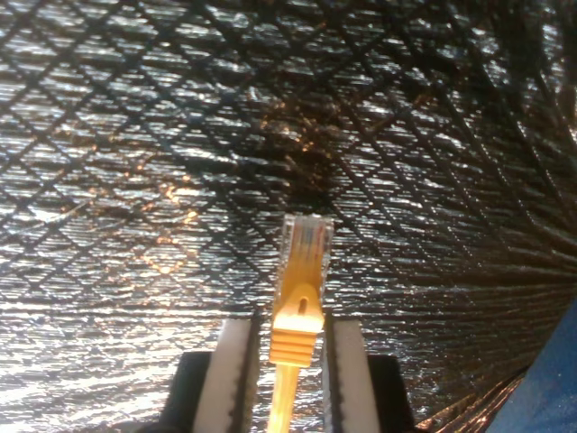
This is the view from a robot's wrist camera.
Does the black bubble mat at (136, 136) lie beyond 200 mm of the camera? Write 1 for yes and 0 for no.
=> 0
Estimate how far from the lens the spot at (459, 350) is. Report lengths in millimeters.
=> Roughly 174 mm
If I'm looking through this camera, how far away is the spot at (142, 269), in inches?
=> Roughly 6 in
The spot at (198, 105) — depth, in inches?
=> Roughly 5 in
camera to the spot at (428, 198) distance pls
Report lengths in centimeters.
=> Roughly 14 cm
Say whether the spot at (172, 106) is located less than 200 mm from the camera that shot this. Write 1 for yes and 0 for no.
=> 1
